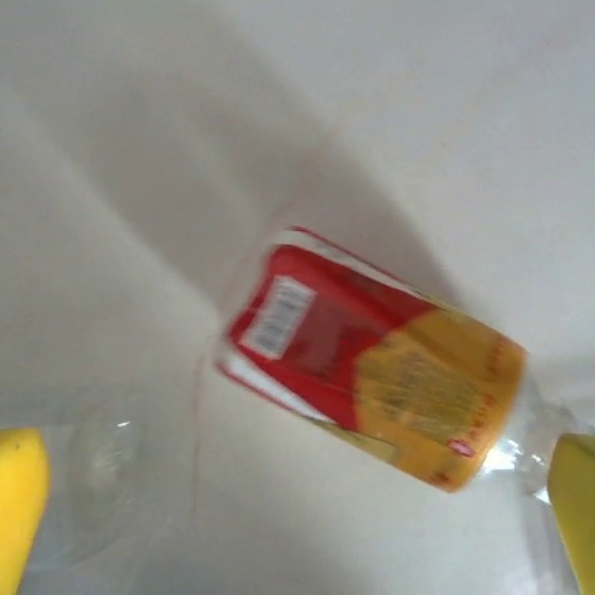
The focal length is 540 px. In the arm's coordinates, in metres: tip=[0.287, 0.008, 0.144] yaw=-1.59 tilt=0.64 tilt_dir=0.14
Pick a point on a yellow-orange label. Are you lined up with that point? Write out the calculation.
Yellow-orange label: at (437, 386)
Spot straight below the gripper: (328, 414)
Error right in the image ≈ 0.034 m
Error up in the image ≈ 0.010 m
Image right, in the arm's axes = (cos(yaw), sin(yaw)) = (cos(-1.59), sin(-1.59)) = (-0.019, -1.000)
Image up, in the arm's axes = (-sin(yaw), cos(yaw)) = (1.000, -0.019)
Move = error right × image right + error up × image up = 0.034 × (-0.019, -1.000) + 0.010 × (1.000, -0.019) = (0.009, -0.034) m
New position = tip + move = (0.287, 0.008) + (0.009, -0.034) = (0.296, -0.026) m
Distance to move = √(0.009² + (-0.034)²) = 0.035 m
Lined up (within 0.02 m)? 0.035 ≥ 0.02, so no
